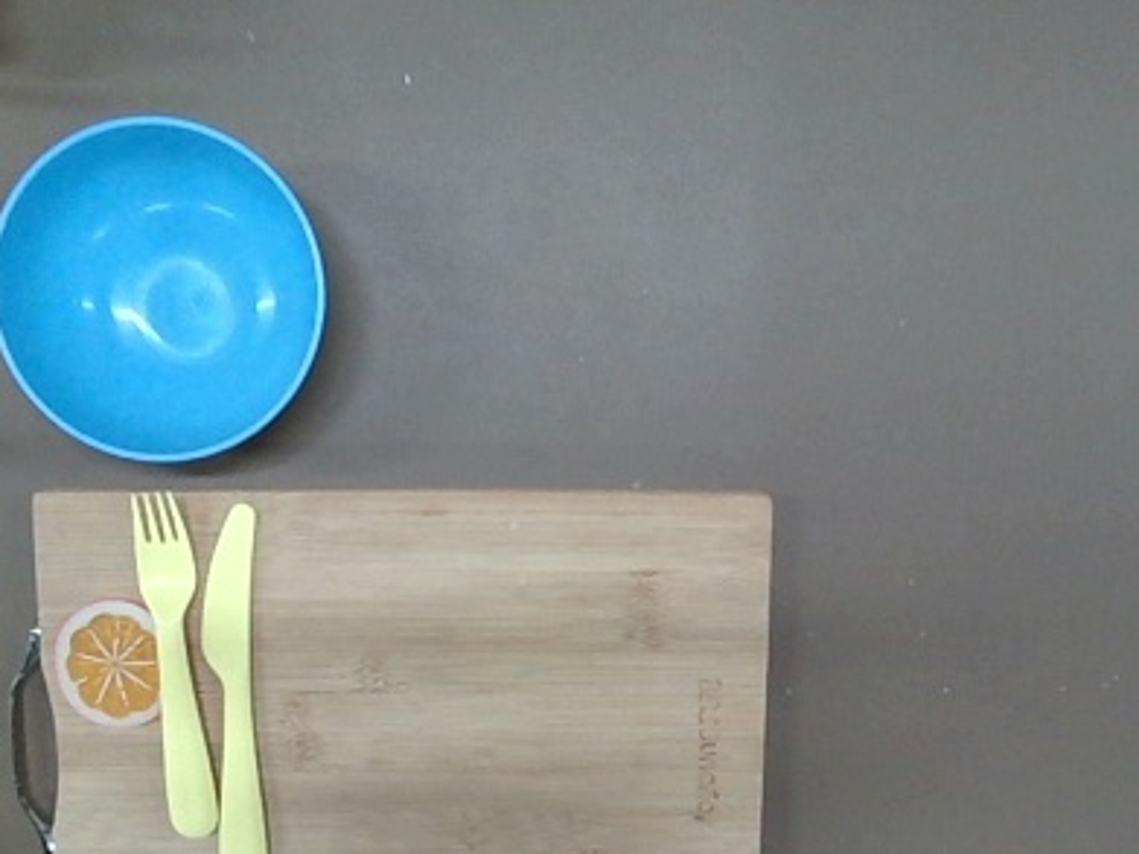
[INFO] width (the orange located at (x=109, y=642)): 4.5 centimetres
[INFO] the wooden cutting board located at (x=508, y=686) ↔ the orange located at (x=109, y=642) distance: 17.9 centimetres
